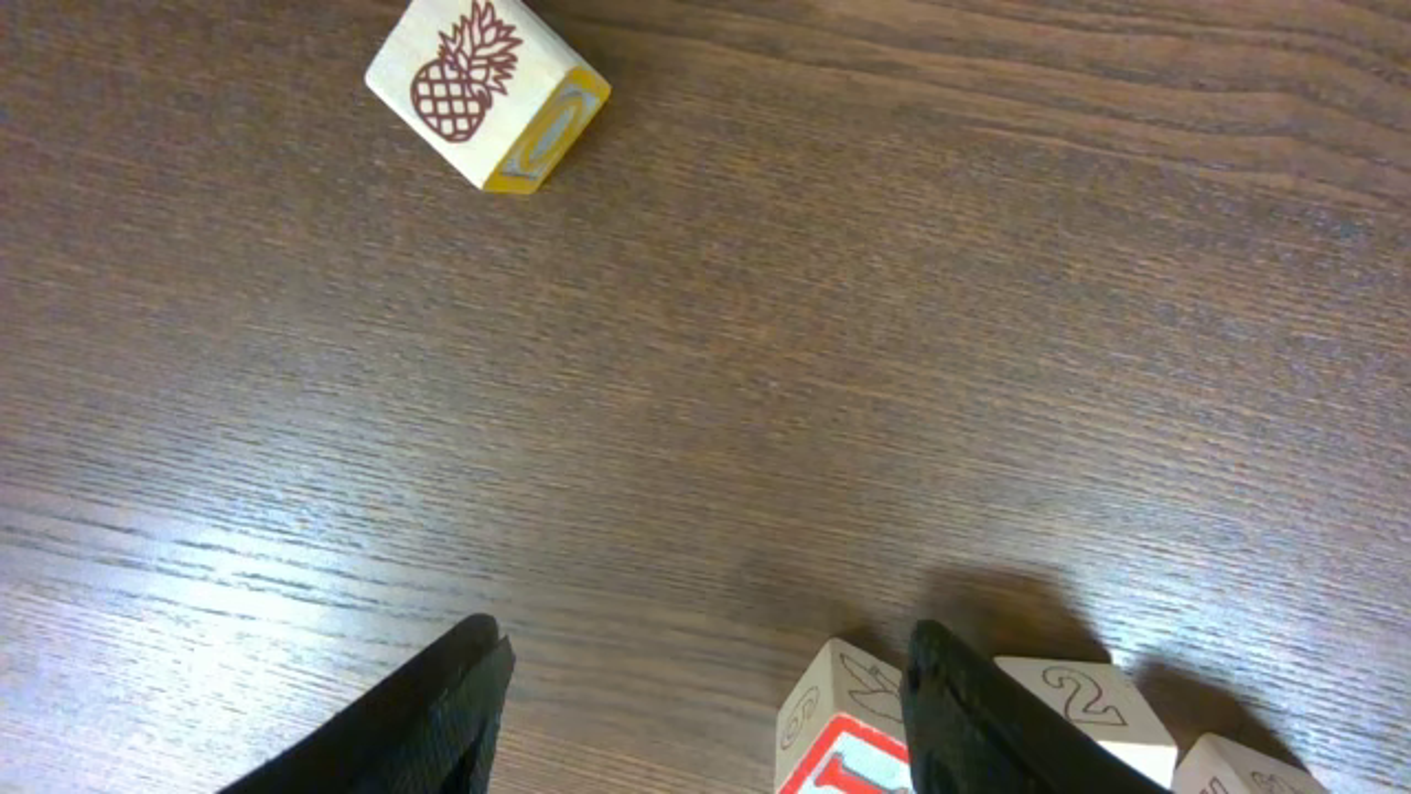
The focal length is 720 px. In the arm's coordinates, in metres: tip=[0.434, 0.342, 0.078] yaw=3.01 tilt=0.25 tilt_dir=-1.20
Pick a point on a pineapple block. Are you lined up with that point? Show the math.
Pineapple block: pixel (488, 89)
Where the gripper would land: (741, 465)
Error right in the image ~ -0.046 m
Error up in the image ~ 0.082 m
Image right, in the arm's axes = (cos(yaw), sin(yaw)) = (cos(3.01), sin(3.01)) = (-0.991, 0.131)
Image up, in the arm's axes = (-sin(yaw), cos(yaw)) = (-0.131, -0.991)
Move = error right * image right + error up * image up = -0.046 * (-0.991, 0.131) + 0.082 * (-0.131, -0.991) = (0.035, -0.087) m
Target = tip + move = (0.434, 0.342) + (0.035, -0.087) = (0.469, 0.255) m
Distance to move = sqrt(0.035**2 + (-0.087)**2) = 0.094 m
Lined up (within 0.02 m)? 0.094 >= 0.02, so no
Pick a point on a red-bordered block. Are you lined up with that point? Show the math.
Red-bordered block: pixel (845, 728)
Where the gripper would land: (741, 465)
Error right in the image ~ 0.025 m
Error up in the image ~ -0.049 m
Image right, in the arm's axes = (cos(yaw), sin(yaw)) = (cos(3.01), sin(3.01)) = (-0.991, 0.131)
Image up, in the arm's axes = (-sin(yaw), cos(yaw)) = (-0.131, -0.991)
Move = error right * image right + error up * image up = 0.025 * (-0.991, 0.131) + (-0.049) * (-0.131, -0.991) = (-0.018, 0.052) m
Target = tip + move = (0.434, 0.342) + (-0.018, 0.052) = (0.416, 0.394) m
Distance to move = sqrt((-0.018)**2 + 0.052**2) = 0.055 m
Lined up (within 0.02 m)? 0.055 >= 0.02, so no
